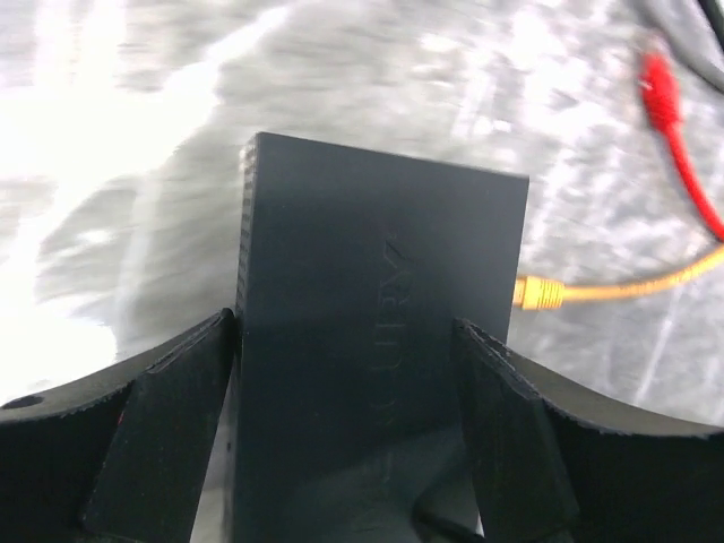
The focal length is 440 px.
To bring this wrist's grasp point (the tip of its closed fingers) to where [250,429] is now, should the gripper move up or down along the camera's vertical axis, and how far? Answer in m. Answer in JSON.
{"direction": "down", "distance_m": 0.029}

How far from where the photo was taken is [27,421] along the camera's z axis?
0.059m

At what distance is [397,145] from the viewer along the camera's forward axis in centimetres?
16.9

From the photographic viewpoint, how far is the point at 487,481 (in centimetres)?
10.7

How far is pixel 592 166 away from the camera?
204 mm

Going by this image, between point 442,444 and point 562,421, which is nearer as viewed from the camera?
point 562,421

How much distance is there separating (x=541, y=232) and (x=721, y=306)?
0.142 m

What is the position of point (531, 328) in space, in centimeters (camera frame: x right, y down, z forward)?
(7.9, 2.5, 20.5)

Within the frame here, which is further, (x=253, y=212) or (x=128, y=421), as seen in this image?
(x=253, y=212)

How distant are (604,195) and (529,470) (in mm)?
171

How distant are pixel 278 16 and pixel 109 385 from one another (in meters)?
0.127

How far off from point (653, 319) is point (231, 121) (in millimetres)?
230

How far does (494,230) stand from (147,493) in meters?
0.129

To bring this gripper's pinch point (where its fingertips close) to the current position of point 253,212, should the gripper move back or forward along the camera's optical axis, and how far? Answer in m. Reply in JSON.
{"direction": "back", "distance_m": 0.023}

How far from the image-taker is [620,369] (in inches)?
9.06

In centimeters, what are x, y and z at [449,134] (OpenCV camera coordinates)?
(3.6, -5.6, 17.6)

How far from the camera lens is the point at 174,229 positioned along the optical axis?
14.6 centimetres

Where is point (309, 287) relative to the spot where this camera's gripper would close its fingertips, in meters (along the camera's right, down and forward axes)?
(-0.010, -0.014, -0.015)

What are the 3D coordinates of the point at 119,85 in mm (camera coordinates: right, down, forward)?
(-74, -58, 134)

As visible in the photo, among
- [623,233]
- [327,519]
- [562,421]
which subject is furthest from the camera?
[623,233]

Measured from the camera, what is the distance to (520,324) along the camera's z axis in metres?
0.202

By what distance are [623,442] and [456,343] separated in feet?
0.299

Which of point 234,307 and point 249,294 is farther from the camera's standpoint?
point 234,307

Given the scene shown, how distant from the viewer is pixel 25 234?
0.131 meters

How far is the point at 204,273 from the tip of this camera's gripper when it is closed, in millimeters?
51

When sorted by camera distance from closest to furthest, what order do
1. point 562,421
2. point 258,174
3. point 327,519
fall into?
point 562,421
point 258,174
point 327,519

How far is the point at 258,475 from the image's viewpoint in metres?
0.136
